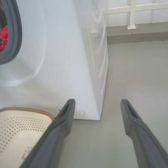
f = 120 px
(1) Estimate how far from the lens the washer at (x=66, y=58) is.
A: 0.827 metres
B: 1.415 metres
C: 0.282 metres
D: 0.483 metres
Solution: C
(2) How long would a straight line from the washer at (x=66, y=58) to the surface at (x=158, y=90) be?
A: 0.922 metres
B: 0.257 metres
C: 0.487 metres
D: 1.747 metres
Solution: C
(3) how far is it the surface at (x=163, y=58) to the surface at (x=121, y=46)
A: 0.115 metres
B: 0.344 metres
C: 0.199 metres
Solution: B
(4) How far does the camera sit from the surface at (x=121, y=46)?
A: 0.951 metres
B: 2.055 metres
Solution: A
(5) Distance of the surface at (x=161, y=8) relative to the surface at (x=100, y=126)?
A: 4.477 metres
B: 0.489 metres
C: 2.139 metres
D: 1.022 metres
Solution: D
(6) Looking at this photo, what's the depth of the surface at (x=94, y=6)?
A: 0.344 metres
B: 0.923 metres
C: 0.564 metres
Solution: A
(7) Which one is deeper in the image, the surface at (x=158, y=90) or the surface at (x=163, y=58)?
A: the surface at (x=158, y=90)
B: the surface at (x=163, y=58)
Solution: B
